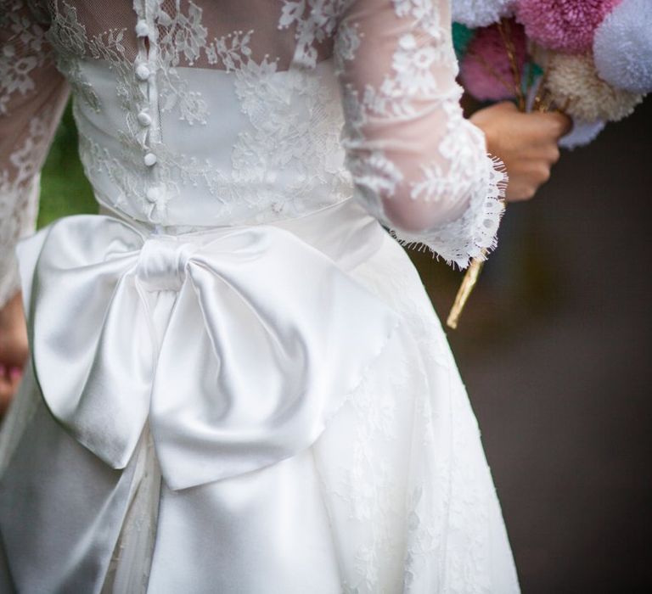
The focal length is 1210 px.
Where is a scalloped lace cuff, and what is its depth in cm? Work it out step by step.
Position in the image: (469, 223)
Edges: (435, 254), (508, 177)
Apparent size = √((508 − 435)² + (254 − 177)²) = 106 px
Real size ≈ 10.9 cm
Distance from the camera = focal length × real size ÷ apparent size = 1210 × 10.9 ÷ 106 = 124.4 cm
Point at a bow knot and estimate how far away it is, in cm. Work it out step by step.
Position in the image: (164, 263)
Edges: (143, 286), (183, 242)
Apparent size = √((183 − 143)² + (286 − 242)²) = 59 px
Real size ≈ 6.3 cm
Distance from the camera = focal length × real size ÷ apparent size = 1210 × 6.3 ÷ 59 = 129.2 cm
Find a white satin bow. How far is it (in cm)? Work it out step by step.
Position in the image: (210, 348)
Edges: (29, 322), (370, 363)
Apparent size = √((370 − 29)² + (363 − 322)²) = 343 px
Real size ≈ 35.6 cm
Distance from the camera = focal length × real size ÷ apparent size = 1210 × 35.6 ÷ 343 = 125.6 cm
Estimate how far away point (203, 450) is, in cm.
121.9
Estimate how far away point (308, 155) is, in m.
1.265
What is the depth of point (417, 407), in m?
1.331
